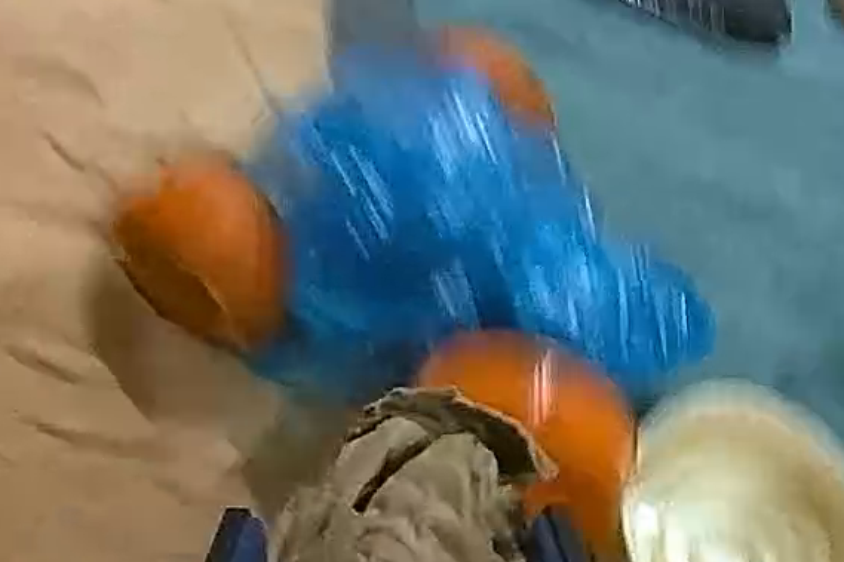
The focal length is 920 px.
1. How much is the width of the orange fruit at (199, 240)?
3.4 cm
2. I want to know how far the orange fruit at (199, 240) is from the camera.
15.0 cm
